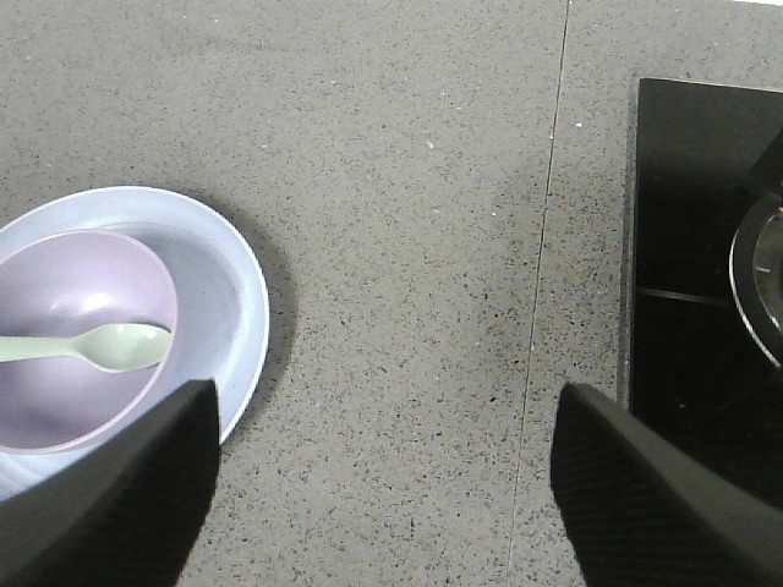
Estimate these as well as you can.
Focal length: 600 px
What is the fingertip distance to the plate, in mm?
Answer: 288 millimetres
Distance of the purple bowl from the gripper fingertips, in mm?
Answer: 364 millimetres
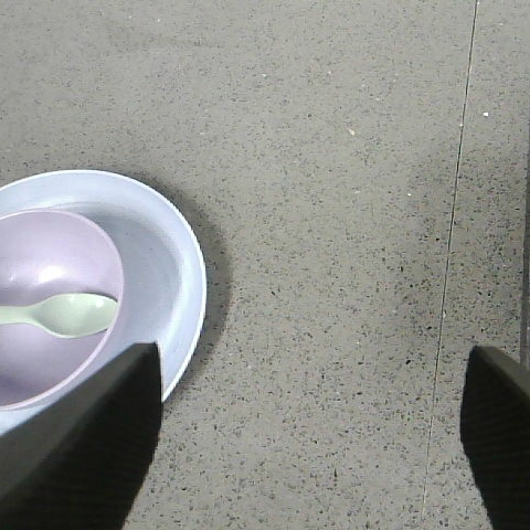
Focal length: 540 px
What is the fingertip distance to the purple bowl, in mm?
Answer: 364 millimetres
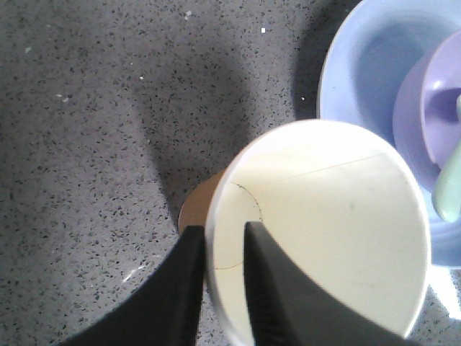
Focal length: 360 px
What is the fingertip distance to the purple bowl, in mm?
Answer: 175 millimetres
